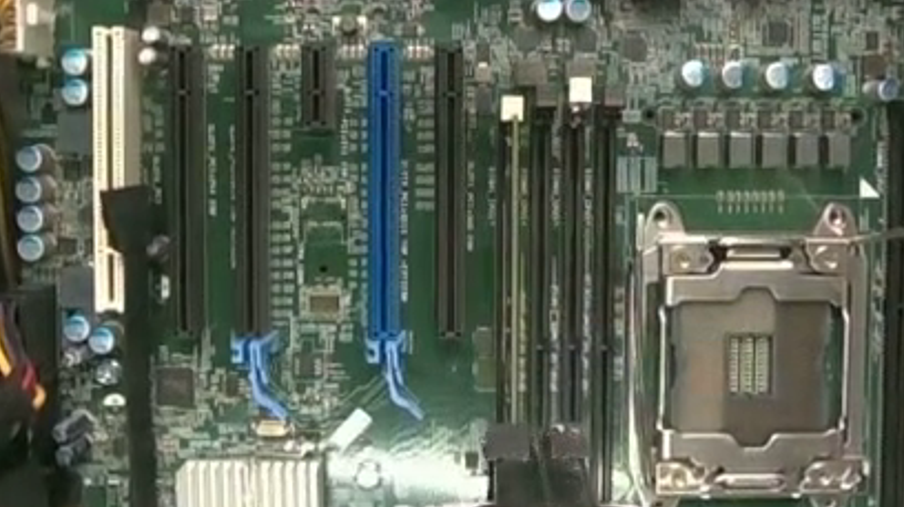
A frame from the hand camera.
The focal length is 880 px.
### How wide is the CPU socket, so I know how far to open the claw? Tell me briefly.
The real-world width of the CPU socket is close to 7.5 cm.

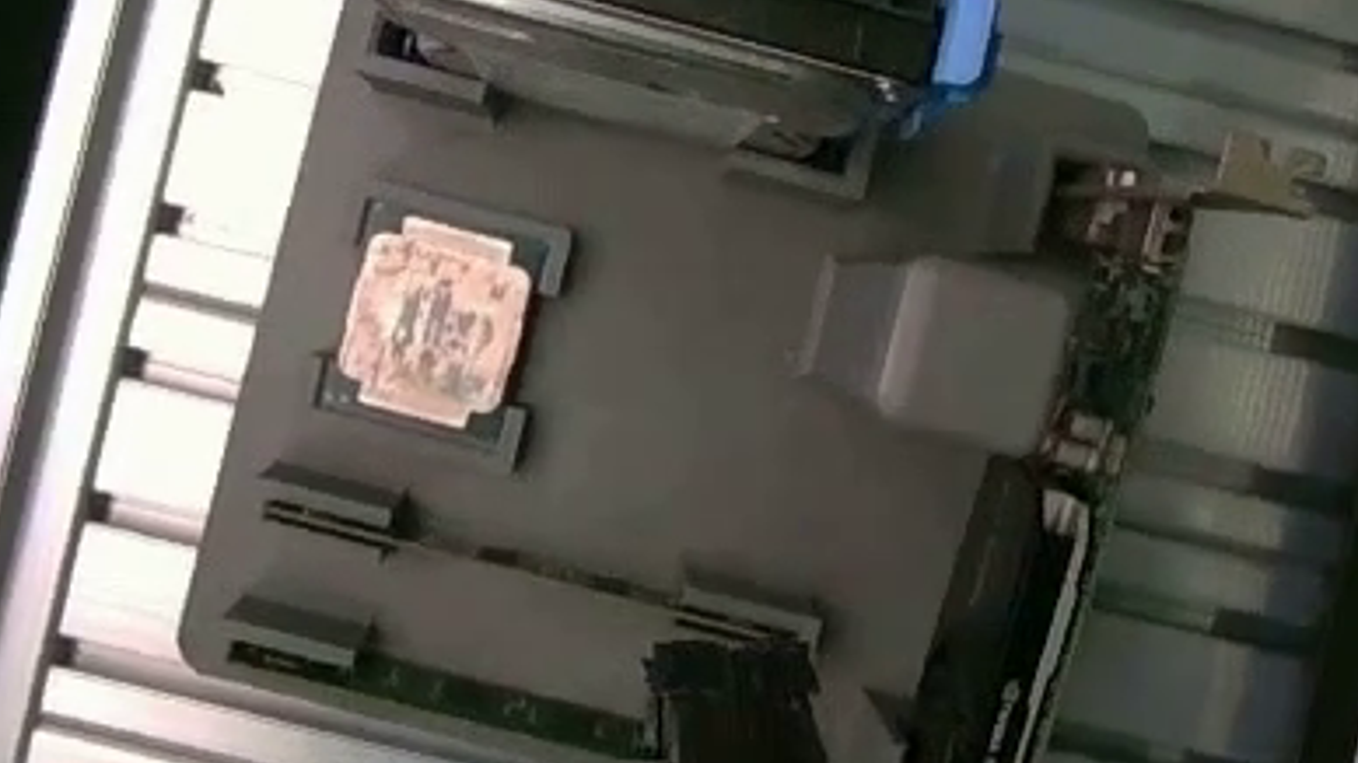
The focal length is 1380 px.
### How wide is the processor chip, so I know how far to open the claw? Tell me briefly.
The real-world width of the processor chip is close to 4.3 cm.

